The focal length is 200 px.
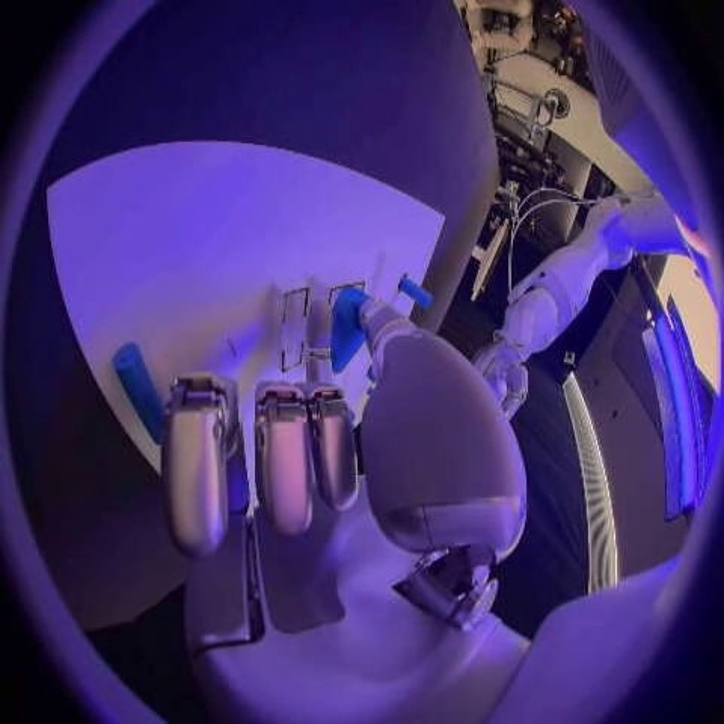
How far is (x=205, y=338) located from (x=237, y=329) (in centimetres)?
2.1

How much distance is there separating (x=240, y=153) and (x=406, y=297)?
0.27 metres

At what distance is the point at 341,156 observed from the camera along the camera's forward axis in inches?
4.28

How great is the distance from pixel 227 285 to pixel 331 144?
0.09 metres

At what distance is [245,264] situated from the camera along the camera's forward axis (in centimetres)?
10.0

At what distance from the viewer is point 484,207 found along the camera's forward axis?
451 millimetres

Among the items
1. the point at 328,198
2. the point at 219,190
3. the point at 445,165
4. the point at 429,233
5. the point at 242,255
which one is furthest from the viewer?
the point at 429,233

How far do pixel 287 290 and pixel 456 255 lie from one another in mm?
444

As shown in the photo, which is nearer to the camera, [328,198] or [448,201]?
[328,198]

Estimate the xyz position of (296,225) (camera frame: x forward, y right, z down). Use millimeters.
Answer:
(113, -38, -67)

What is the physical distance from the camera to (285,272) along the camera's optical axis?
125mm

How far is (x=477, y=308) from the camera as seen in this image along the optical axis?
188.3 cm

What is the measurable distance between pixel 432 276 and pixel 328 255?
0.28 metres

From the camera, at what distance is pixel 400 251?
22.2cm

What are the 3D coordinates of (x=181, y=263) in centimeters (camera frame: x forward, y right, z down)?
(7.1, -8.4, -3.7)

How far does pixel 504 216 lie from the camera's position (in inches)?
44.36

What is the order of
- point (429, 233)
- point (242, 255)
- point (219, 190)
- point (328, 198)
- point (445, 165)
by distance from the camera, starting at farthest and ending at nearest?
1. point (429, 233)
2. point (445, 165)
3. point (328, 198)
4. point (242, 255)
5. point (219, 190)

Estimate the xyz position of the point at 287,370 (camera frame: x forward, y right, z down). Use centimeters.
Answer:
(16.1, -5.8, 0.6)

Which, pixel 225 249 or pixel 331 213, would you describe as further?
pixel 331 213

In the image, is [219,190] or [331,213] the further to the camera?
[331,213]

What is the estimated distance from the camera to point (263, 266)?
0.360ft

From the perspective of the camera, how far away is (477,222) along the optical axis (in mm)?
458

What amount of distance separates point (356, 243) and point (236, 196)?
0.10 meters
